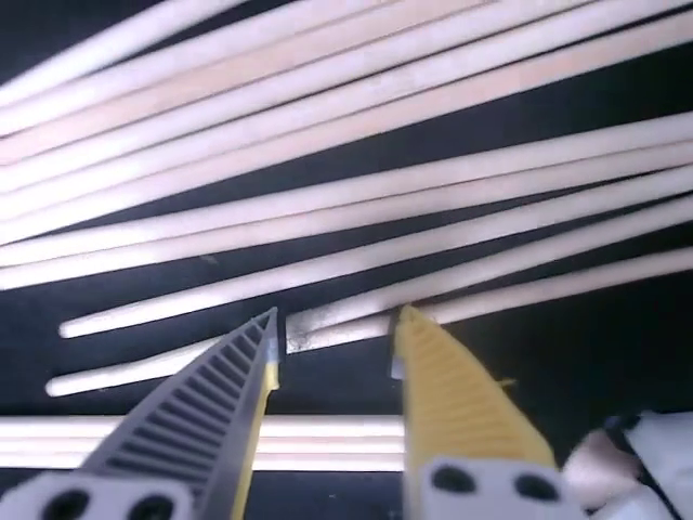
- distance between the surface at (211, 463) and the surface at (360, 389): 82 mm
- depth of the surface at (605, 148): 121 mm
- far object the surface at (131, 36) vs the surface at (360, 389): the surface at (360, 389)
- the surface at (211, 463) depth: 81 mm
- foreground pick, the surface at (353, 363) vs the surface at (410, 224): the surface at (410, 224)
